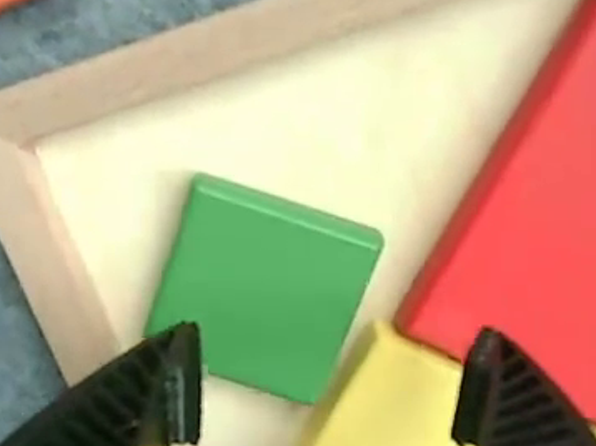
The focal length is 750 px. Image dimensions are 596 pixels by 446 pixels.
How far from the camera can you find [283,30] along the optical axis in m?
0.121

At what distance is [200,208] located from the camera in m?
0.127

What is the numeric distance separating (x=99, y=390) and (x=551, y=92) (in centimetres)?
8.5

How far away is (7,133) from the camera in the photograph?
0.124 m

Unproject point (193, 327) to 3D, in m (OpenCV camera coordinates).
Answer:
(-0.017, 0.017, 0.122)

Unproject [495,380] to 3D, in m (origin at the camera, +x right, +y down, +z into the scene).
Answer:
(0.027, 0.022, 0.107)

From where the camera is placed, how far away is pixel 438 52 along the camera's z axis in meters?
0.130

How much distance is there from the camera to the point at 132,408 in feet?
0.335

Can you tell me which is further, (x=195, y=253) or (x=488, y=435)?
(x=195, y=253)

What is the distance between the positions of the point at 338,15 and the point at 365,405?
0.231 feet

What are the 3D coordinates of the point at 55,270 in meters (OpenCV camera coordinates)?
(-0.043, 0.009, 0.132)

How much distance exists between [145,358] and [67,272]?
1.19 inches

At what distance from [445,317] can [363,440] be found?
0.095ft

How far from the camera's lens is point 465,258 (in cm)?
13.3

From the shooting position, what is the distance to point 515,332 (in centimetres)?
13.8

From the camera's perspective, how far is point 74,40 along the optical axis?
0.129 metres

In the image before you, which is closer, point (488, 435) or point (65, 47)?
point (488, 435)

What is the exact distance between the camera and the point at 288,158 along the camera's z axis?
5.30 inches

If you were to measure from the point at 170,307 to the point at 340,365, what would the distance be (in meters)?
0.035

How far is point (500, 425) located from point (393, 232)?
0.048 m
